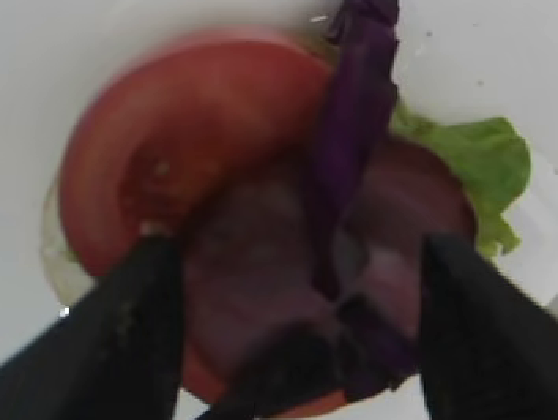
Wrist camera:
1. How far am I from the cabbage located at [344, 168], measured at the fingertips?
The cabbage located at [344, 168] is 2.6 centimetres away.
2. What is the tomato slices located at [178, 142]'s position relative to the fingertips, in the tool frame?
2.3 centimetres left, 1.3 centimetres up and 2.8 centimetres forward in the gripper frame.
